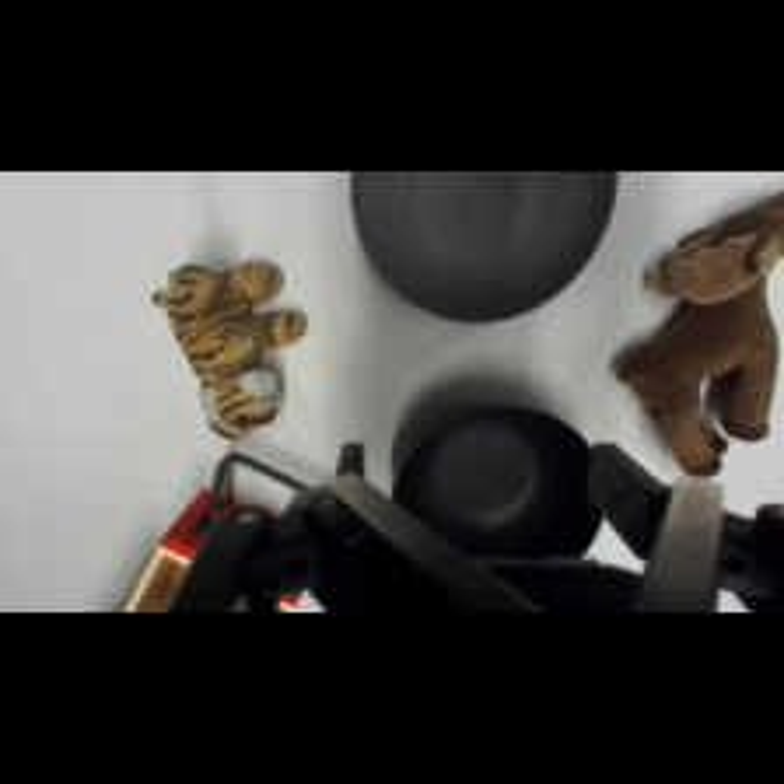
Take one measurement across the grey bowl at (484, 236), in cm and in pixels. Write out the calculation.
Real size ≈ 16.2 cm
Edges: (362, 246), (596, 246)
Apparent size = 596 - 362 = 234 px
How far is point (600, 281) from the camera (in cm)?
35.4
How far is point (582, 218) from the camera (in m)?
0.30
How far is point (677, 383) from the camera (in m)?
0.33
